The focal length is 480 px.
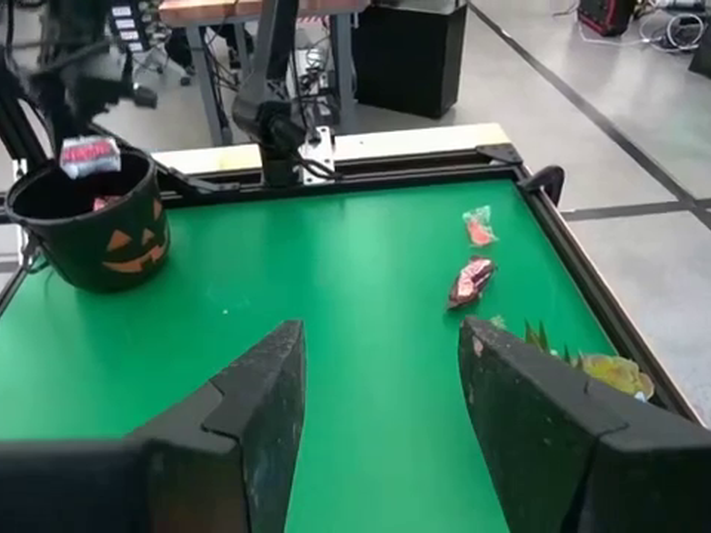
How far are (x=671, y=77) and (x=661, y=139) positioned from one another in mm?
836

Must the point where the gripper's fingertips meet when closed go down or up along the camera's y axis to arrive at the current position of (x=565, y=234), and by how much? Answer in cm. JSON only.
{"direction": "up", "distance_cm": 6.0}

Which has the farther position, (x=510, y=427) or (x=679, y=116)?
(x=679, y=116)

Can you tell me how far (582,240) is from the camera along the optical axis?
1921 millimetres

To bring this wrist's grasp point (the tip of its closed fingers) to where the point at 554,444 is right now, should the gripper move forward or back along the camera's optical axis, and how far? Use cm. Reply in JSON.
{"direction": "back", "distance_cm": 3.9}

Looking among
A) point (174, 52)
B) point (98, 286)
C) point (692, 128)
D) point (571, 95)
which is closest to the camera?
point (98, 286)

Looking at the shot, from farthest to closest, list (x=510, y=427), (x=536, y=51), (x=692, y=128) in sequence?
(x=536, y=51) → (x=692, y=128) → (x=510, y=427)

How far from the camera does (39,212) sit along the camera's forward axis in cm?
59.2

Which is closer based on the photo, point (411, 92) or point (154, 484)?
point (154, 484)

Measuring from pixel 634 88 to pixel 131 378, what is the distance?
3.300m

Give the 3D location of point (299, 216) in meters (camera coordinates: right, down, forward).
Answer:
(-0.084, -0.074, 0.721)

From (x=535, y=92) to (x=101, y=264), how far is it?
2951mm

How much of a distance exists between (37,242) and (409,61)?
2.416m

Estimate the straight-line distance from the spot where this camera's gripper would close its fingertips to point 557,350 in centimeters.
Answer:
46.4

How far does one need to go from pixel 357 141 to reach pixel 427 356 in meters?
0.476

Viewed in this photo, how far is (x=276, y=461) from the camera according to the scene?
0.263ft

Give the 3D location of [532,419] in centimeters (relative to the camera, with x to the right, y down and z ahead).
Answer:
(2.7, 2.4, 7.7)

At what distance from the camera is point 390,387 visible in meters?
0.494

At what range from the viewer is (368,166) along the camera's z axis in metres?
0.796

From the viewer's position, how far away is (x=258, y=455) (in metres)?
0.068

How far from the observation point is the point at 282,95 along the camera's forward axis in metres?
0.674

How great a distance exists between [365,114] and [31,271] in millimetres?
2360

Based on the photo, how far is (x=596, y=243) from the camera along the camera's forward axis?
74.96 inches

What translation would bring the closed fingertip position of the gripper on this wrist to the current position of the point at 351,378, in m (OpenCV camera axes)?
(-0.010, 0.097, 0.394)

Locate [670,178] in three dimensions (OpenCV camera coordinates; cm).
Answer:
(140.4, -39.4, 222.2)

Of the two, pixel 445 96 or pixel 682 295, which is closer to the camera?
pixel 682 295

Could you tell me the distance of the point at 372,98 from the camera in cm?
282.7
